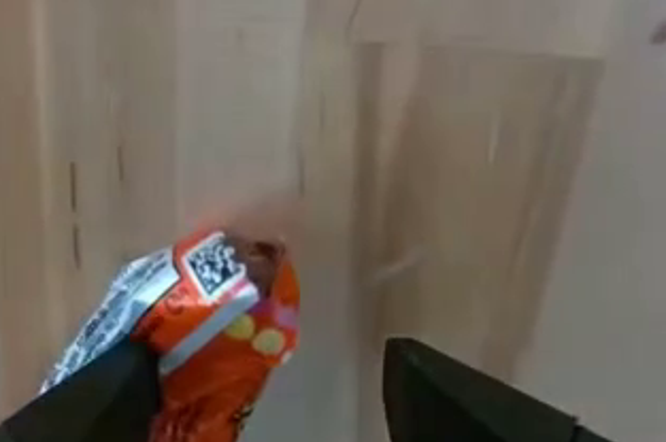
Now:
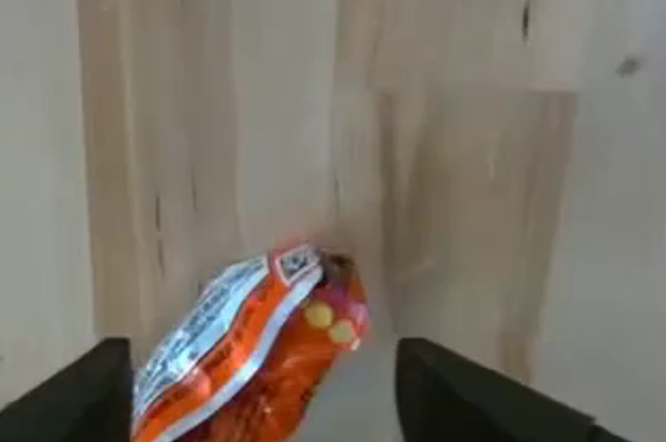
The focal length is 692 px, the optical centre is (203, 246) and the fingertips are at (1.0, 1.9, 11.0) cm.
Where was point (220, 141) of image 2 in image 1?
[156, 98]
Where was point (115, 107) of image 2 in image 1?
[20, 47]
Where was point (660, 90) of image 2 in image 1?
out of view
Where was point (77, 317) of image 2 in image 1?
out of view
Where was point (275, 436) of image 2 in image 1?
out of view
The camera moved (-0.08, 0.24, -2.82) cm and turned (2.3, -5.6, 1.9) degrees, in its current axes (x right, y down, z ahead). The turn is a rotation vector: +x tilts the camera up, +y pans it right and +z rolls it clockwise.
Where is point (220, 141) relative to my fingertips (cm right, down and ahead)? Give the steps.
In image 1: (156, 98)
Lens distortion: small
Corrected for the turn = (156, 98) rotated by (-2.3, 5.6, -1.9) degrees = (219, 128)
Parallax in y = 128 - 141 = -13 px
Pixels from centre = 128 - 246 = -118 px
Depth = (focal length * move down - pixels from centre * move ahead) / parallax = (692 * 0.24 - (-118) * (-2.82)) / (-13) = (166.08 - 332.76) / (-13) = -166.68 / (-13) = 12.8 cm
Right of the camera = (x - centre x) * depth / focal length = (220 - 203) * 12.8 / 692 = 0.3 cm
Down from the camera = (y - centre y) * depth / focal length = (141 - 246) * 12.8 / 692 = -1.9 cm
Offset = (right, down, depth) - fingertips = (0.3, -1.9, 12.8) - (1.0, 1.9, 11.0) = (-0.7, -3.8, 1.8) cm
Between the fingers? no
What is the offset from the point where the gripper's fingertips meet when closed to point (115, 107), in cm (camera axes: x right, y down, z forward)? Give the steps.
In image 1: (20, 47)
Lens distortion: small
Corrected for the turn = (20, 47) rotated by (-2.3, 5.6, -1.9) degrees = (86, 85)
Parallax in x = 86 - 115 = -29 px
Pixels from centre = 86 - 203 = -117 px
Depth = (focal length * move right - pixels from centre * move ahead) / parallax = (692 * (-0.08) - (-117) * (-2.82)) / (-29) = (-55.36 - 329.94) / (-29) = -385.3 / (-29) = 13.3 cm
Right of the camera = (x - centre x) * depth / focal length = (115 - 203) * 13.3 / 692 = -1.7 cm
Down from the camera = (y - centre y) * depth / focal length = (107 - 246) * 13.3 / 692 = -2.7 cm
Offset = (right, down, depth) - fingertips = (-1.7, -2.7, 13.3) - (1.0, 1.9, 11.0) = (-2.7, -4.6, 2.3) cm
Between the fingers? no
